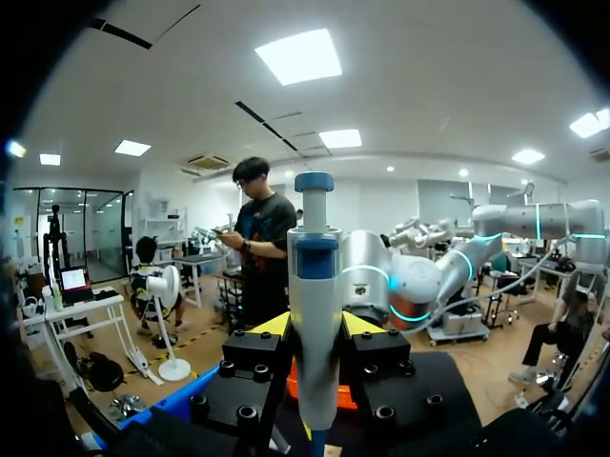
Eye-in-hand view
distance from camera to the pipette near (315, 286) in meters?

0.09

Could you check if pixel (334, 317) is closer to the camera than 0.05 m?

No.

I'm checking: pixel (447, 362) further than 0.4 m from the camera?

Yes.

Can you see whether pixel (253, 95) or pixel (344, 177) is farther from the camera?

pixel (344, 177)

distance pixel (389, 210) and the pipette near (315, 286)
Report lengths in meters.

5.21

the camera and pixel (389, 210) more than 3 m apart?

Yes.

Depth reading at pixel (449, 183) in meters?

4.39

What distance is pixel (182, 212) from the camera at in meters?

4.21

